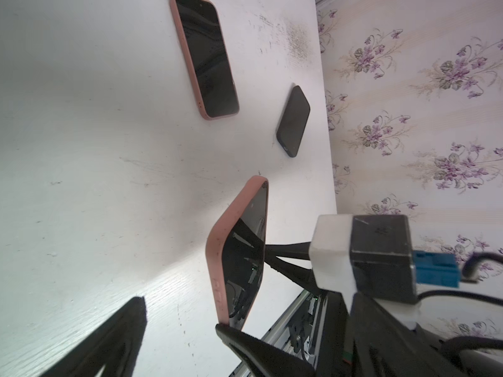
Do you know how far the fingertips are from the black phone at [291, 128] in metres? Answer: approx. 0.416 meters
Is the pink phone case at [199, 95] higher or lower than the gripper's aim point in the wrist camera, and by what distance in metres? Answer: 0.061 meters up
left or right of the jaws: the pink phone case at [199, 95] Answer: left
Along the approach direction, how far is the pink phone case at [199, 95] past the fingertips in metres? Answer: approx. 0.250 meters
